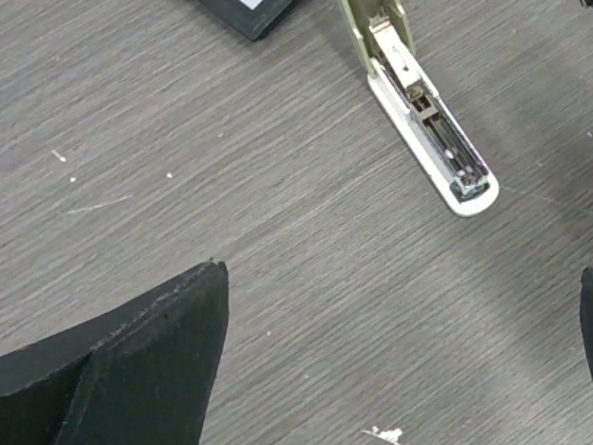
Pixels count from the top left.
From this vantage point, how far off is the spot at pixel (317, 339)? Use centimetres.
33.6 centimetres
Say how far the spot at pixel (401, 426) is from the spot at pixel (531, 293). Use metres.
0.096 metres
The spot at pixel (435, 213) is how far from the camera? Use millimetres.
338 millimetres
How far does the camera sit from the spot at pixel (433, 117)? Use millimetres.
325 millimetres
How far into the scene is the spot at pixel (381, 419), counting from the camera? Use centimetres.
32.0 centimetres
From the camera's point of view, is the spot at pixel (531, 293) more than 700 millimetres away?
no
